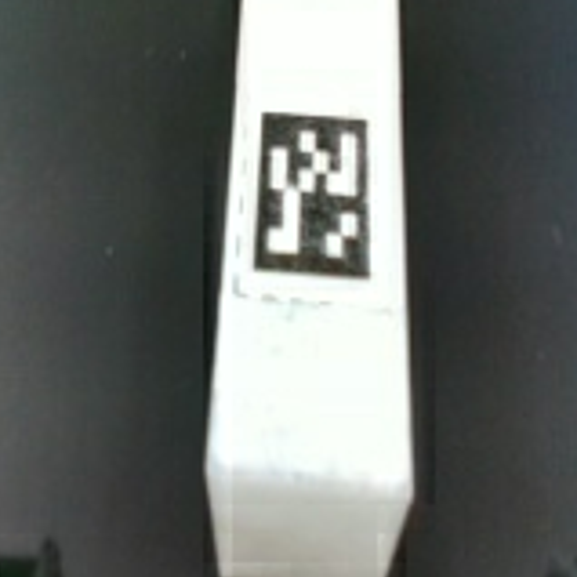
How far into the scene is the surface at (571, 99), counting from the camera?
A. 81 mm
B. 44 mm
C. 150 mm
C
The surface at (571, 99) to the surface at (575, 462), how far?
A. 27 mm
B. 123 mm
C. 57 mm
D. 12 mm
C
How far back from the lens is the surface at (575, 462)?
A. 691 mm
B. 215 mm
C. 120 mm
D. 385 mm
C
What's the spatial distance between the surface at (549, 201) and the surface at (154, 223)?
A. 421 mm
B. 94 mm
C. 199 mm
B
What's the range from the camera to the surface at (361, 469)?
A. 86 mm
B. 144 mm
A
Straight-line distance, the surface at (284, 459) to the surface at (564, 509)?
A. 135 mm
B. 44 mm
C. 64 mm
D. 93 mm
C
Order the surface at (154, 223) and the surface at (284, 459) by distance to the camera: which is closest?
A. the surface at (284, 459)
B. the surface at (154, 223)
A
